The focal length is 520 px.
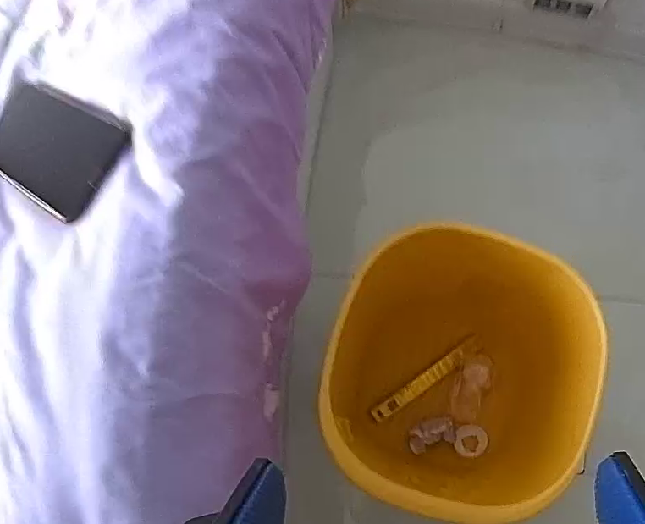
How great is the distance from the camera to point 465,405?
548 mm

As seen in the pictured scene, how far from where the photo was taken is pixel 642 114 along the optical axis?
2.716 ft

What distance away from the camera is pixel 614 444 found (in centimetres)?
65.4

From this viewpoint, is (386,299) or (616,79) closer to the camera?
(386,299)

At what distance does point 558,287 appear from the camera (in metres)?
0.395

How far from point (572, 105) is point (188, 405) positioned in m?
0.850

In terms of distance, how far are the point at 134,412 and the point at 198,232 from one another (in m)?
0.111

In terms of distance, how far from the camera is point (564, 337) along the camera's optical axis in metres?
0.419

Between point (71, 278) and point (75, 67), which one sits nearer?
point (71, 278)

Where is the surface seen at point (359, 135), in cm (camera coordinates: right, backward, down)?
(5.6, -85.4, -21.1)

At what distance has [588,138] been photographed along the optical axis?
81.9 cm

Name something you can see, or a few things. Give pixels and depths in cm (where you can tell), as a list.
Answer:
- dark phone (55,149): 33.6 cm
- thin yellow strip (423,380): 56.3 cm
- pale tiled floor (487,136): 83.5 cm
- small pale scrap (432,433): 53.6 cm
- crumpled clear wrapper (474,377)
- little ring (471,442)

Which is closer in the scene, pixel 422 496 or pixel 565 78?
pixel 422 496

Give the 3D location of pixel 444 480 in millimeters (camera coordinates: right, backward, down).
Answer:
(119, -481, 221)

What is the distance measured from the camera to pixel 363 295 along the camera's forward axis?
1.377 feet

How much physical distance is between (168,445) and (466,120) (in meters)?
0.745

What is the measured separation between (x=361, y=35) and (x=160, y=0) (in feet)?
2.113

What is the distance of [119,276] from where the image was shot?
0.292 metres
